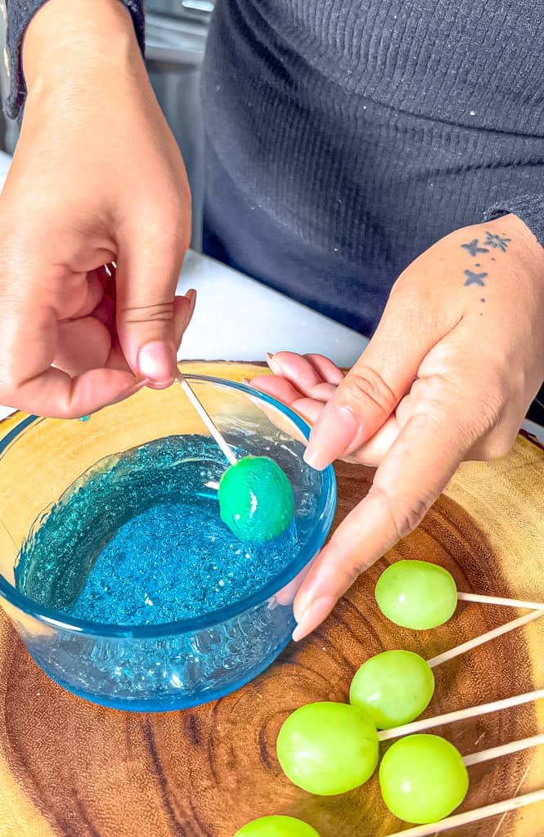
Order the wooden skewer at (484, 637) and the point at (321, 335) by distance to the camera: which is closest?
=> wooden skewer at (484, 637)
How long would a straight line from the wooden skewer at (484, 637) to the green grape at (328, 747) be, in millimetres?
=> 58
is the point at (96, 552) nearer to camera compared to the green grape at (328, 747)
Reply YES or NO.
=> NO
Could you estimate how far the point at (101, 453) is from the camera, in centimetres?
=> 34.8
